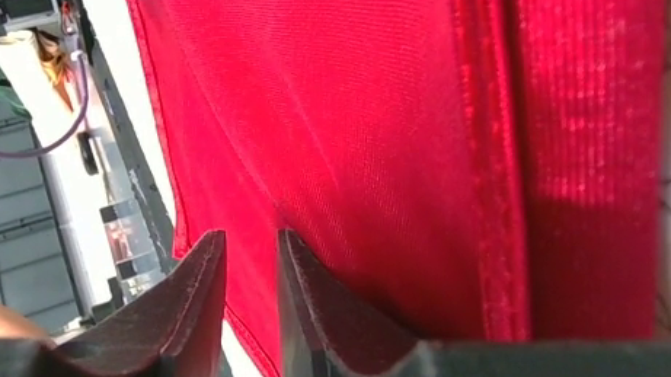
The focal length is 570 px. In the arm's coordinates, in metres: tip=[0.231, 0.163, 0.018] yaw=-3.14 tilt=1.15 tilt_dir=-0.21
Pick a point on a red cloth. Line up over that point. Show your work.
Red cloth: pixel (399, 26)
Spot straight below the gripper: (286, 232)
Error right in the image ~ 0.035 m
Error up in the image ~ 0.073 m
Image right, in the arm's axes = (cos(yaw), sin(yaw)) = (cos(-3.14), sin(-3.14)) = (-1.000, -0.002)
Image up, in the arm's axes = (-sin(yaw), cos(yaw)) = (0.002, -1.000)
Move = error right * image right + error up * image up = 0.035 * (-1.000, -0.002) + 0.073 * (0.002, -1.000) = (-0.035, -0.073) m
Target = tip + move = (0.231, 0.163) + (-0.035, -0.073) = (0.196, 0.090) m
Length of the move = sqrt((-0.035)**2 + (-0.073)**2) = 0.081 m
Lined up before the move (within 0.02 m)? 0.081 >= 0.02, so no
